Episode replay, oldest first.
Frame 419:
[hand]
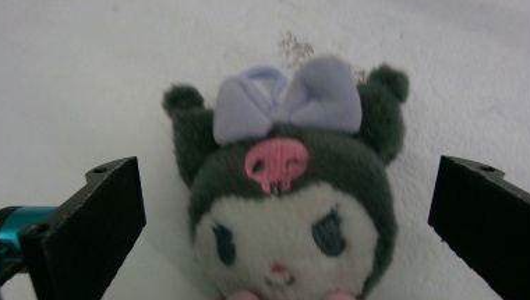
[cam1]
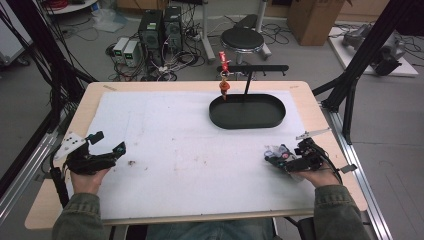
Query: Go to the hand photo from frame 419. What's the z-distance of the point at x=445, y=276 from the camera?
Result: That's 11.6 centimetres.
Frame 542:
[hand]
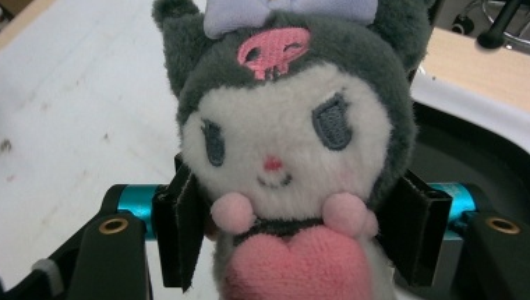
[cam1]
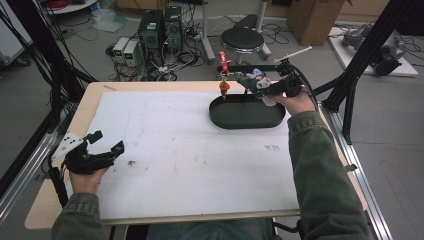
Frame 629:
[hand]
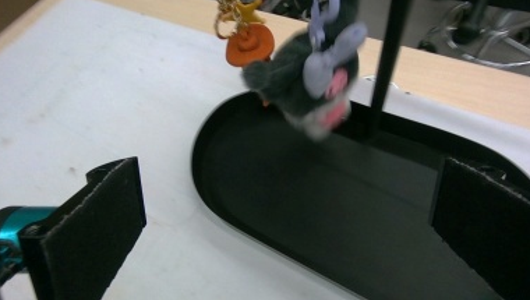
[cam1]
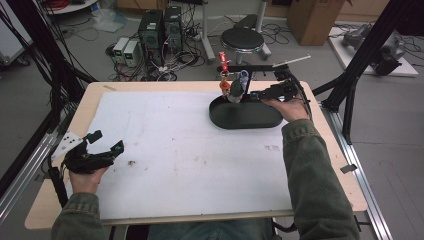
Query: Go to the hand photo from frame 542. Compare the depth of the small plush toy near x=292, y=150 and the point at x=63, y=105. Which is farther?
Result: The point at x=63, y=105 is the more distant one.
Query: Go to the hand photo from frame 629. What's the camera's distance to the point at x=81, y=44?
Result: 45.5 centimetres or so.
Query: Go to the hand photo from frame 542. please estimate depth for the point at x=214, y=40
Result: Close to 8.3 centimetres.
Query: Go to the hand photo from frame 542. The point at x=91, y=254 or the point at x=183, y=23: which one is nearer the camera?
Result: The point at x=91, y=254, I think.
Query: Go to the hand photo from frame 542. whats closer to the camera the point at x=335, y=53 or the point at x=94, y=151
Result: The point at x=335, y=53 is the nearer one.
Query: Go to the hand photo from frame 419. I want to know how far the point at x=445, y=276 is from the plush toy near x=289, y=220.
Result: 7.9 centimetres or so.
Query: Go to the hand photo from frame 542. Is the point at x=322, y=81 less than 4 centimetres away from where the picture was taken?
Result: No
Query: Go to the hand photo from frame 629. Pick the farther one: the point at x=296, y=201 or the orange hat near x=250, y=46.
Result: The point at x=296, y=201 is more distant.
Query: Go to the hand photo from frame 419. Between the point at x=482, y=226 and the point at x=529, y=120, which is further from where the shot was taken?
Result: The point at x=529, y=120 is more distant.
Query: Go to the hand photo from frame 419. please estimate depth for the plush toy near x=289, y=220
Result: Looks like 7.7 centimetres.
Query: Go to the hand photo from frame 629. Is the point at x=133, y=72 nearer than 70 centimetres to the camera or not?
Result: Yes
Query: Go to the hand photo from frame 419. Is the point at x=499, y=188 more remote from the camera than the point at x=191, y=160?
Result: No
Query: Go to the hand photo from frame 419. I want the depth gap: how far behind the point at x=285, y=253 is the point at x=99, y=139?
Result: Something like 7.6 centimetres.
